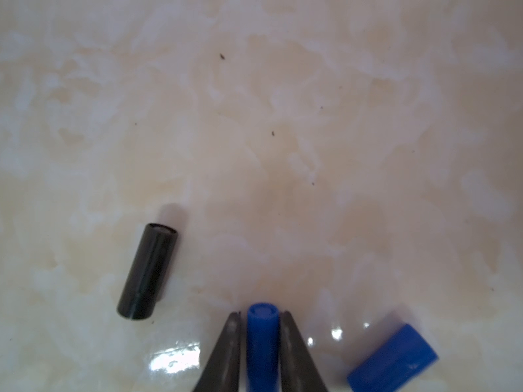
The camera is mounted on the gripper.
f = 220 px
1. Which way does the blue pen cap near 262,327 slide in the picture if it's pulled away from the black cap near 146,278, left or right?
Right
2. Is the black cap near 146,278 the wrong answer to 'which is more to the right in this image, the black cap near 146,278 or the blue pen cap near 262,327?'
Yes
